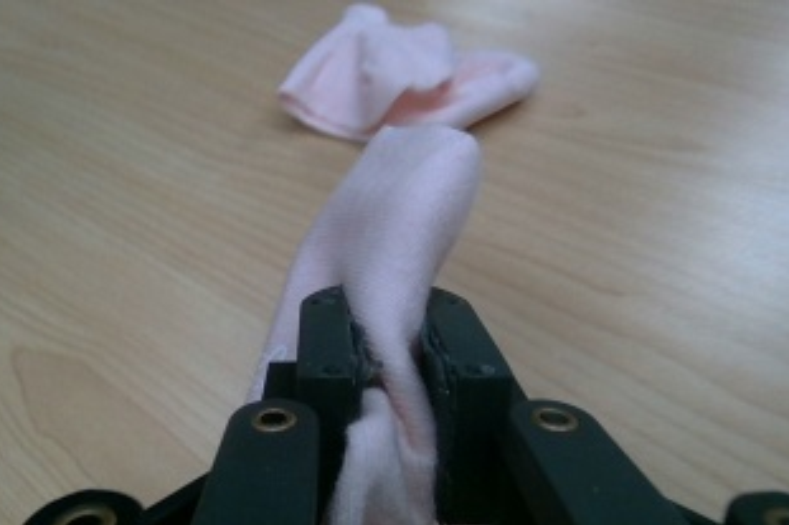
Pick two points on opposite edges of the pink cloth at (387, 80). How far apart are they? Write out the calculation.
Physical span ≈ 8.5 cm
Endpoints: (305, 56), (492, 111)
Span in the image = √((492 - 305)² + (111 - 56)²) = 195 px
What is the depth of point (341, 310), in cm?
9.3
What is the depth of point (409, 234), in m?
0.100
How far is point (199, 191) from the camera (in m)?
0.223
